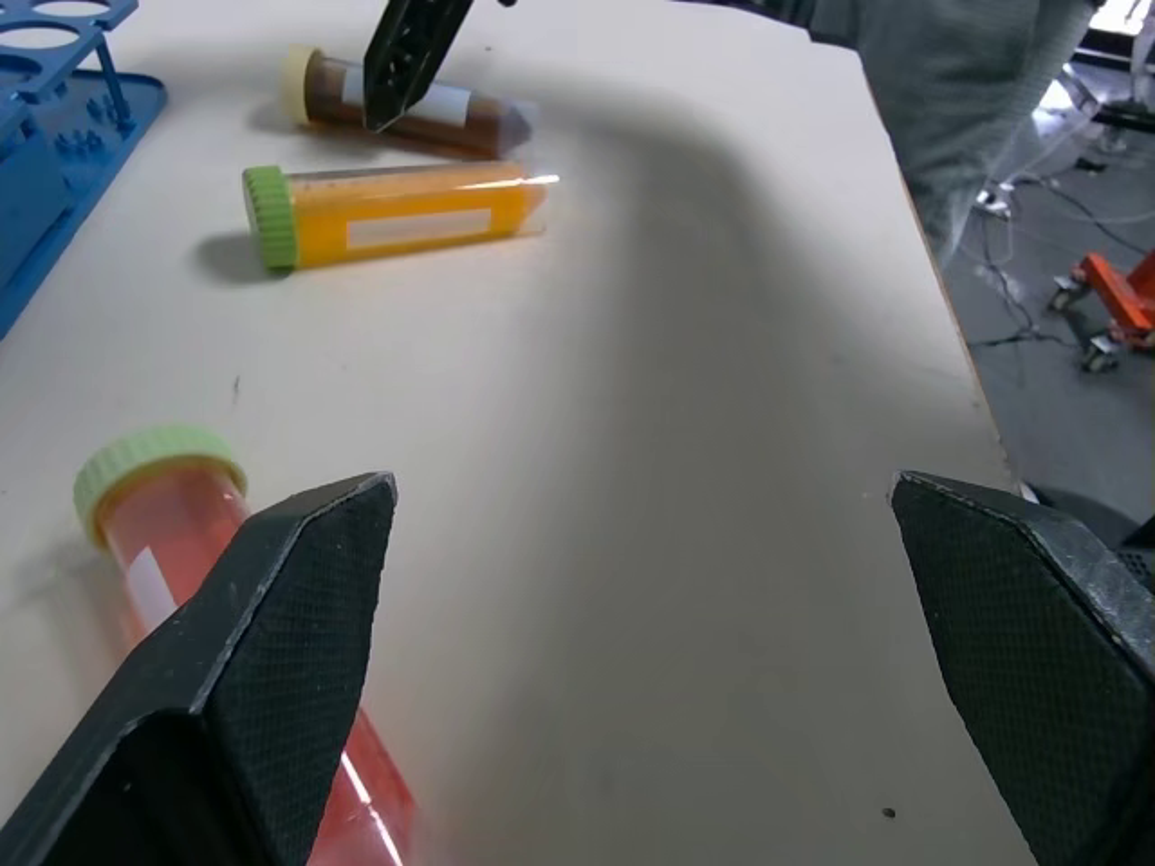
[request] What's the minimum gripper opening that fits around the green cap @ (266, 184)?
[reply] 0.6 in
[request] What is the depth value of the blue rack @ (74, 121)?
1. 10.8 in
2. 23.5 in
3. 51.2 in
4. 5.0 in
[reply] 1. 10.8 in
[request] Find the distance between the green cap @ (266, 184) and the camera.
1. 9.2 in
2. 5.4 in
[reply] 1. 9.2 in
